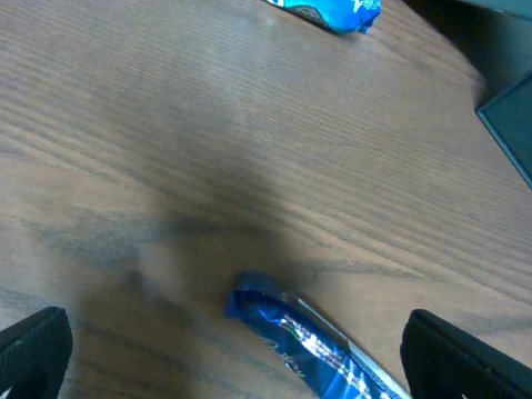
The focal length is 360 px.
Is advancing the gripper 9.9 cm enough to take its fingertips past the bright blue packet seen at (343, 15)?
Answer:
no
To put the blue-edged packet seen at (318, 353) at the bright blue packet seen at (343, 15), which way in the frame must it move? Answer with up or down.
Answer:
up
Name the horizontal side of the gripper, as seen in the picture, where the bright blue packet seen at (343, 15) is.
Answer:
right
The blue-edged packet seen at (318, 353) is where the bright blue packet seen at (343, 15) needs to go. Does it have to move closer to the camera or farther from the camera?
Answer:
closer
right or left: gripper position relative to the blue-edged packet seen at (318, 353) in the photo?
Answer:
left
